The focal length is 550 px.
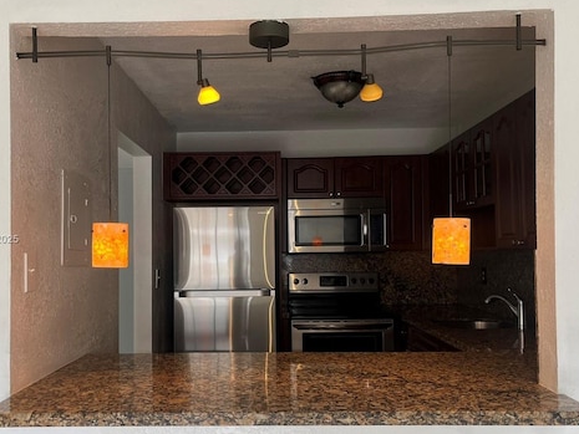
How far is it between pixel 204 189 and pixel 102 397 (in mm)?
2683

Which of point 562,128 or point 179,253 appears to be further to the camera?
point 179,253

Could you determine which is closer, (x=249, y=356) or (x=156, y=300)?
(x=249, y=356)

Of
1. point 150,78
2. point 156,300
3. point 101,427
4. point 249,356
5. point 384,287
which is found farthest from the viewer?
point 384,287

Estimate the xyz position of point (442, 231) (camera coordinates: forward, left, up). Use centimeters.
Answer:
(179, -49, -5)

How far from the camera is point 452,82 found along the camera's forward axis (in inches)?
129

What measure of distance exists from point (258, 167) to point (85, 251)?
83.5 inches

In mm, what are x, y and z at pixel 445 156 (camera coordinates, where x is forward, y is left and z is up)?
(4036, -1113, 435)

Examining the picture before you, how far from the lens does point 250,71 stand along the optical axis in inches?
117

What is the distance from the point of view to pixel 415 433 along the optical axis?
5.18 ft

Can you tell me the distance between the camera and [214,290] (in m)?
3.83

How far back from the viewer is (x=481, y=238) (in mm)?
3479

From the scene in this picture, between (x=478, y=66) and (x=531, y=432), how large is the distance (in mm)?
2002

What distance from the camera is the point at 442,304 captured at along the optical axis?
4476mm

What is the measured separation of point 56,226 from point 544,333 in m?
1.62

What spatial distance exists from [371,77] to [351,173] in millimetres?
1723

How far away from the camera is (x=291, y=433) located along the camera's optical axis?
1.57 metres

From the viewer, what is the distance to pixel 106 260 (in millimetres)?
1738

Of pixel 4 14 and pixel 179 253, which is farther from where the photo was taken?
pixel 179 253

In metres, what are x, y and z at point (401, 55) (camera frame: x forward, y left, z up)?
(2.79, -0.55, 0.80)

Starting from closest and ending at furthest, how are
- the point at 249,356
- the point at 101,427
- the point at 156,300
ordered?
the point at 101,427 → the point at 249,356 → the point at 156,300

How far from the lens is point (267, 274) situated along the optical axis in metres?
3.88

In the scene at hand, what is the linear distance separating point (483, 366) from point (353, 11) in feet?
4.12
